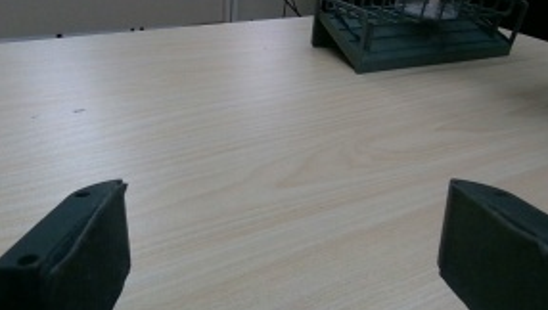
which is deeper the spot at [6, 180] or the spot at [39, 274]
Reply in plain English.

The spot at [6, 180] is further.

Do you have the basket in sight? (Y/N)

Y.

What's the depth to the spot at [389, 69], in meters? Reply in plain English.

Roughly 0.461 m.

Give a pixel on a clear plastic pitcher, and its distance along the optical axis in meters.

This image doesn't seem to have a clear plastic pitcher in it.

